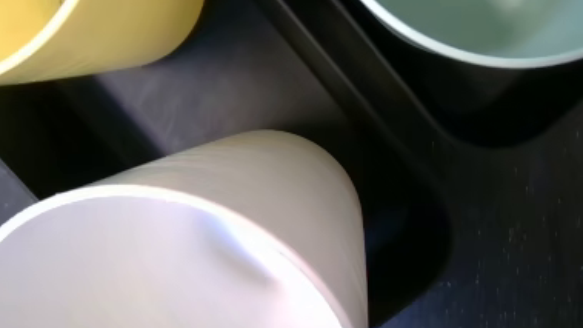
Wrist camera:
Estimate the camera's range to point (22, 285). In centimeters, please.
10 centimeters

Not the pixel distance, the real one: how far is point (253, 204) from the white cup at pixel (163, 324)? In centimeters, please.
6 centimeters

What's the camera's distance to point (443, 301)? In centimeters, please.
19 centimeters

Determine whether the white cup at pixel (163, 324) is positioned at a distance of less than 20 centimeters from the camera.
yes

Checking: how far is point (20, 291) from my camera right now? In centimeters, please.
10 centimeters

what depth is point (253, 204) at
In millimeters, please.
85 millimeters

